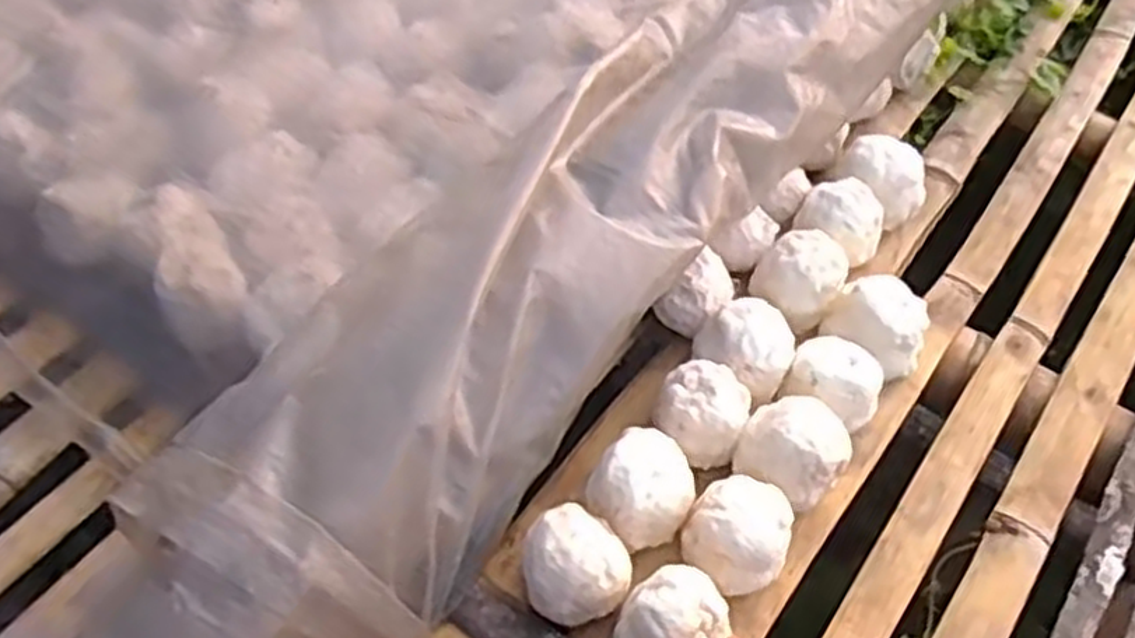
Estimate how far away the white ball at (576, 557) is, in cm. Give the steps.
Edges: (572, 501), (572, 627)
Actual span ≈ 8.1 cm
Span in the image = 627 - 501 = 126 px
Focal length ≈ 970 px
Distance = focal length × actual span / span in the image = 970 × 8.1 / 126 = 62.4 cm
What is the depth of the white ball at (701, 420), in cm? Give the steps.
Edges: (731, 369), (688, 462)
Actual span ≈ 7.4 cm
Span in the image = √((731 - 688)² + (462 - 369)²) = 102 px
Distance = focal length × actual span / span in the image = 970 × 7.4 / 102 = 70.4 cm
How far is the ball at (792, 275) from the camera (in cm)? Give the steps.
Edges: (832, 238), (774, 306)
Actual span ≈ 7.1 cm
Span in the image = √((832 - 774)² + (306 - 238)²) = 89 px
Distance = focal length × actual span / span in the image = 970 × 7.1 / 89 = 77.4 cm
